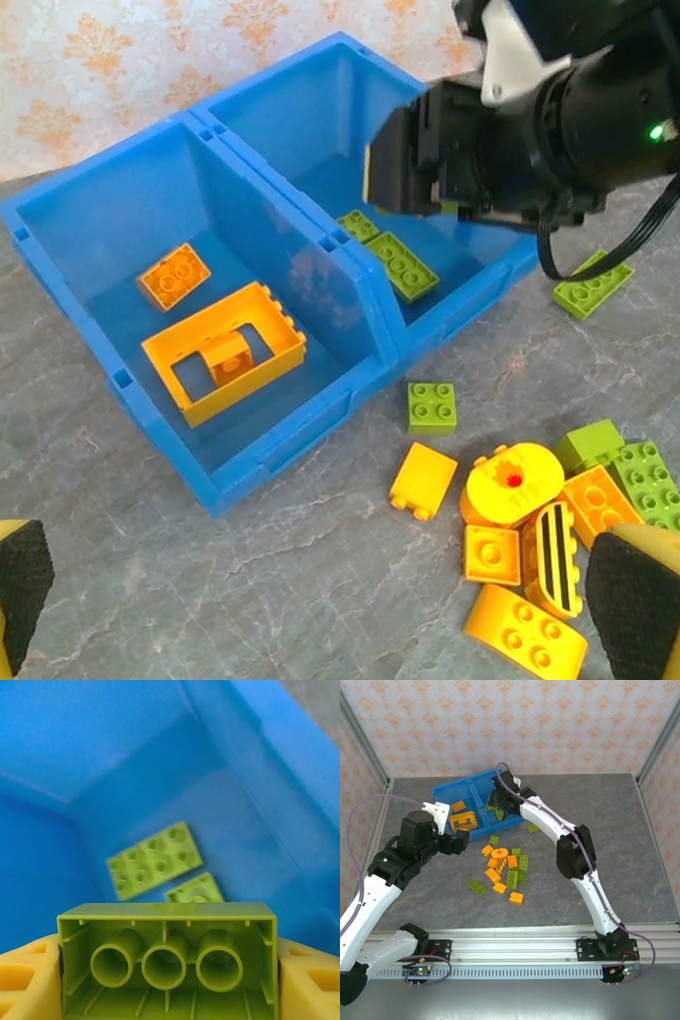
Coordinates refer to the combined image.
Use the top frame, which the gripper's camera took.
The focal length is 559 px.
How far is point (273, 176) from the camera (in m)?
0.37
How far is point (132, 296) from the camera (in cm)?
45.6
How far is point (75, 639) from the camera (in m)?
0.33
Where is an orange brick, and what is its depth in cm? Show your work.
Position in the image: (176, 275)
Endpoints: (152, 295), (199, 257)
Apparent size = sqrt((199 - 152)^2 + (295 - 257)^2) = 60 px
Physical size: about 4.9 cm
Distance = focal length * physical size / apparent size = 559 * 4.9 / 60 = 45.7 cm
